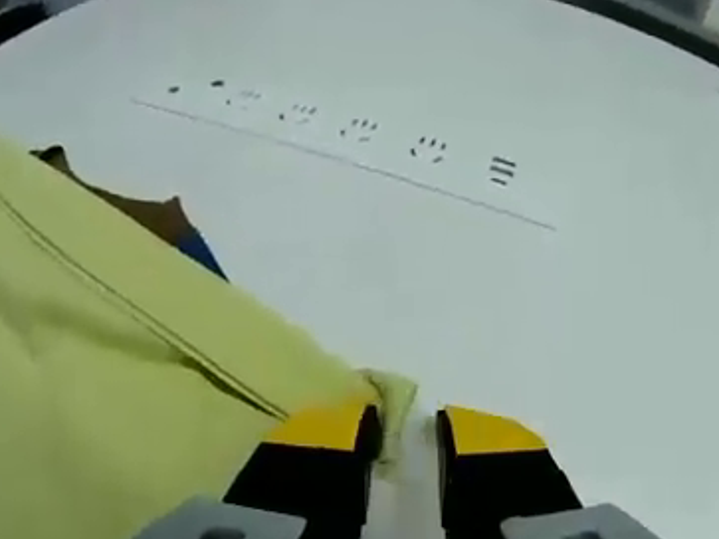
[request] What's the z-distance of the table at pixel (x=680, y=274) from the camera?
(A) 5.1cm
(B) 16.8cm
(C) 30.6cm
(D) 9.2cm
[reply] B
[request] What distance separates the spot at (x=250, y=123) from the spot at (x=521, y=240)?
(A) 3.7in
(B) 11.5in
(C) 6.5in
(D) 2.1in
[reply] C
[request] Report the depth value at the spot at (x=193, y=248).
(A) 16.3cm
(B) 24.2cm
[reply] A
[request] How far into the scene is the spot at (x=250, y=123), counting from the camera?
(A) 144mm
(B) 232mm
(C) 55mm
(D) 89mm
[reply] B
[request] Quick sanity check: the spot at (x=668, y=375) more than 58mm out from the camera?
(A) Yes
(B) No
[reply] A
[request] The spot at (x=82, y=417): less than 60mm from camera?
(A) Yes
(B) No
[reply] B
